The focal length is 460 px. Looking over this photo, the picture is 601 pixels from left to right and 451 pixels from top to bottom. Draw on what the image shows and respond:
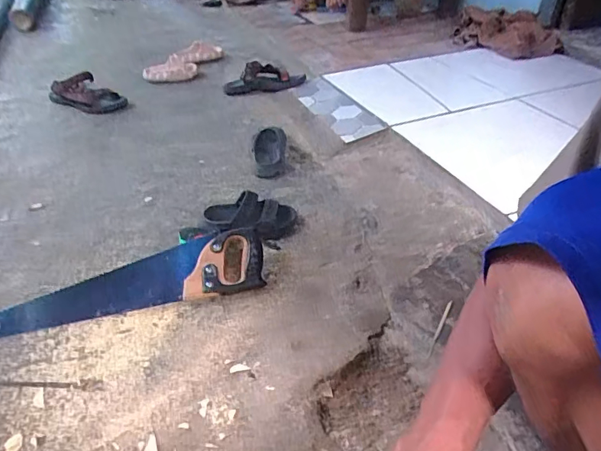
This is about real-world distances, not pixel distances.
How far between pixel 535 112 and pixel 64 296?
4.099 ft

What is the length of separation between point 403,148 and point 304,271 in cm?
44.0

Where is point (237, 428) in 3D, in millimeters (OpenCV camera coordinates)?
(-82, 264, 596)

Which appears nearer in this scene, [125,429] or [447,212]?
[125,429]

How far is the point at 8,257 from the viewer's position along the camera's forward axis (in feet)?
2.781

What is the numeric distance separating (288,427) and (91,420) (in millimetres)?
262

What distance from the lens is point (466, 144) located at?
1.273 metres

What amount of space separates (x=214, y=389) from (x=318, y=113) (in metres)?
0.812

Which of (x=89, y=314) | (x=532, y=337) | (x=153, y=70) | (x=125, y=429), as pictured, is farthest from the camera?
(x=153, y=70)

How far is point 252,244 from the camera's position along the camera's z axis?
2.573ft

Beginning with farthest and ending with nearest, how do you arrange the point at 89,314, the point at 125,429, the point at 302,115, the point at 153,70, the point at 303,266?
the point at 153,70
the point at 302,115
the point at 303,266
the point at 89,314
the point at 125,429

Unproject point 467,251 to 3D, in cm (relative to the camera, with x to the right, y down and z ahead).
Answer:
(30.1, 4.8, 82.9)

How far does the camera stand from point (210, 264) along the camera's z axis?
775 mm

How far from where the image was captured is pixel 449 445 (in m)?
0.321

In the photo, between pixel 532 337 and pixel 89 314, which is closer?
pixel 532 337

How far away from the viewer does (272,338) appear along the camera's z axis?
27.87 inches

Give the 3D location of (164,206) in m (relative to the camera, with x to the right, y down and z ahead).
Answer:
(-0.292, -0.040, 0.981)

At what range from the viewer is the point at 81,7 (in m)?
2.046

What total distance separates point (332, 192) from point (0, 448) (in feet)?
2.354

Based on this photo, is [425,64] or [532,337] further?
[425,64]

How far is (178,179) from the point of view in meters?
1.067

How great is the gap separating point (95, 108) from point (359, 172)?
78.7cm

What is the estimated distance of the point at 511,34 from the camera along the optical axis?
5.123ft
